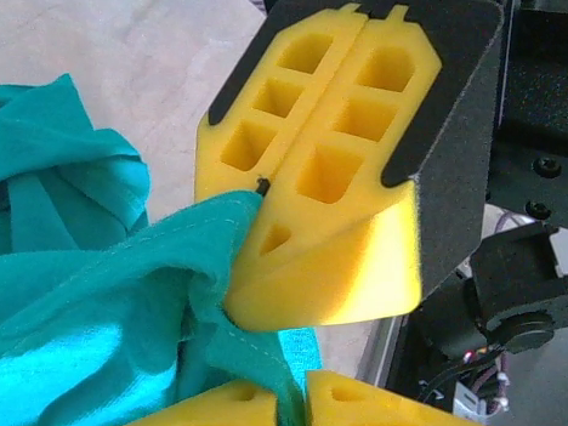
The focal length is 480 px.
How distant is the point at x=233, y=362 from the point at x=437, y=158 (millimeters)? 50 millimeters.
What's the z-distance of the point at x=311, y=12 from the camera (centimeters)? 10.3 centimeters.
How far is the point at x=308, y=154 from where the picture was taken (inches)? 3.4 inches.
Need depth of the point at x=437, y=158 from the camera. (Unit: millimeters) 78 millimeters.
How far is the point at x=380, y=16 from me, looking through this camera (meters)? 0.094 meters.
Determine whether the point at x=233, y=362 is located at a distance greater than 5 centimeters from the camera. Yes.
